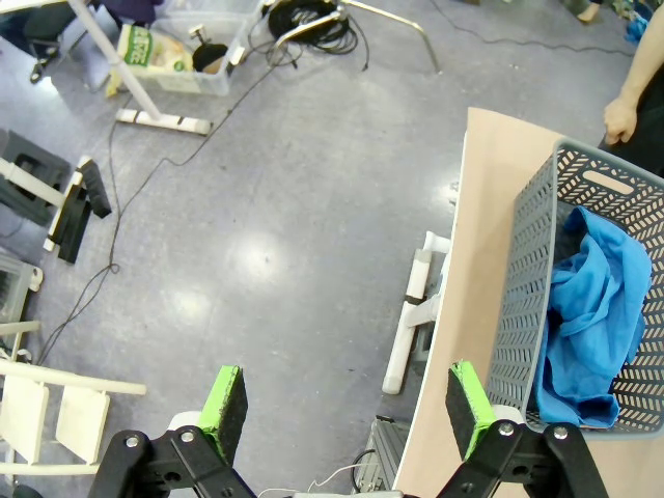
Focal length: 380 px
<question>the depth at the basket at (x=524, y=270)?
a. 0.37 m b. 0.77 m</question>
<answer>a</answer>
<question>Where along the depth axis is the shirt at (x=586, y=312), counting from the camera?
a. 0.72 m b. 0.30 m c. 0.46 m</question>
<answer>b</answer>
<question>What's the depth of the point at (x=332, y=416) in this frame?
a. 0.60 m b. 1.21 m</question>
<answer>b</answer>
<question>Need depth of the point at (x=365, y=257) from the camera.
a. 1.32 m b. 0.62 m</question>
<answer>a</answer>
